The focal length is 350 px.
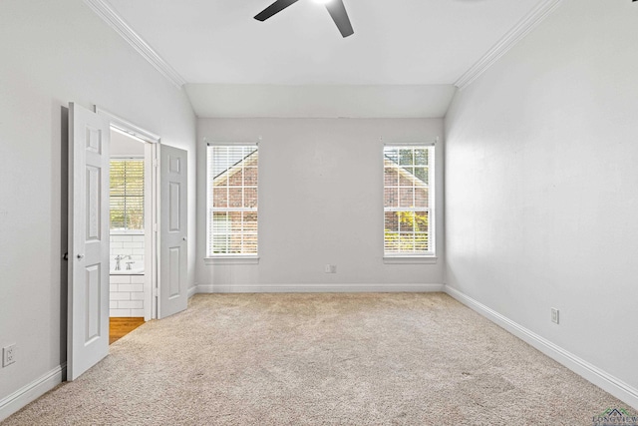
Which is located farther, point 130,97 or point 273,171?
point 273,171

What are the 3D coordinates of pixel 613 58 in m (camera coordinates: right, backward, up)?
(2.01, -2.36, 1.05)

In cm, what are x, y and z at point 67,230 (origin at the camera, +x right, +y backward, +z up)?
(-191, -263, -14)

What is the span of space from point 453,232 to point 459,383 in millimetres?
2902

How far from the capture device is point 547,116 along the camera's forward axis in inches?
119

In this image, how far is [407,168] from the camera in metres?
5.49

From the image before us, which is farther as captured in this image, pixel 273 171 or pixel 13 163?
pixel 273 171

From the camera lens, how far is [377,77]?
457 centimetres

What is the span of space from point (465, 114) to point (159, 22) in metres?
3.74

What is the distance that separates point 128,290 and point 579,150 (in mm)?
4807

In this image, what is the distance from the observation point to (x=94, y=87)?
294cm

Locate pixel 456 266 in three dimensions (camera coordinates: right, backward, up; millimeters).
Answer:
(1957, -4941, -769)

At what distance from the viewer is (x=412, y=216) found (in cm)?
550

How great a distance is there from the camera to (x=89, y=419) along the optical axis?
2.07 metres

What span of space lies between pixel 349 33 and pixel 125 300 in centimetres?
390

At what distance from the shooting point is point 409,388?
242 centimetres

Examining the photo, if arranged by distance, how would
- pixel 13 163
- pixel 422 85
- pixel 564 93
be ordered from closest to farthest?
pixel 13 163 → pixel 564 93 → pixel 422 85

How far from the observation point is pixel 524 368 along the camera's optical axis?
2.74 metres

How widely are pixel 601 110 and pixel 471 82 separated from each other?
2.25 metres

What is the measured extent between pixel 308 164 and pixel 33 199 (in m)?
3.59

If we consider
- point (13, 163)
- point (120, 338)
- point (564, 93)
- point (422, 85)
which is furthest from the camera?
point (422, 85)

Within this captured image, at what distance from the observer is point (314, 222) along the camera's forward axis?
5371 mm

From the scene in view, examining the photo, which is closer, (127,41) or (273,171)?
(127,41)
